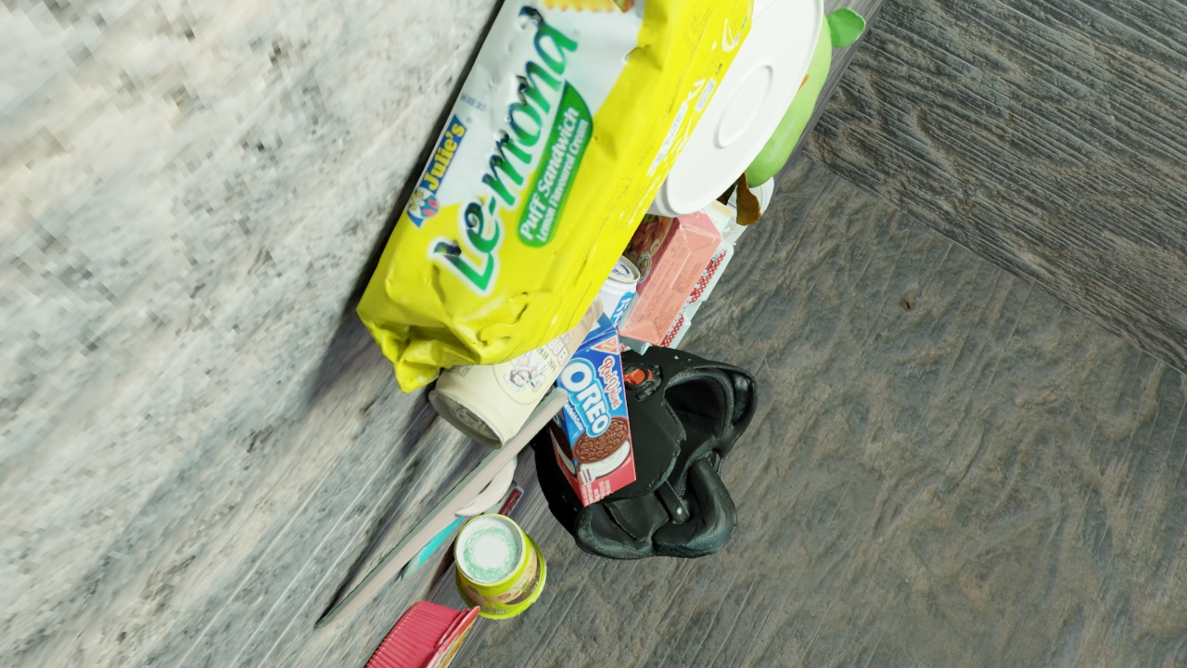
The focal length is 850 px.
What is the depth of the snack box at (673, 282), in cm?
85.6
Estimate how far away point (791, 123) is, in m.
0.853
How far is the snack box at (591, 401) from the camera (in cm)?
68.3
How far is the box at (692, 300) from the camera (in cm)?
101.5
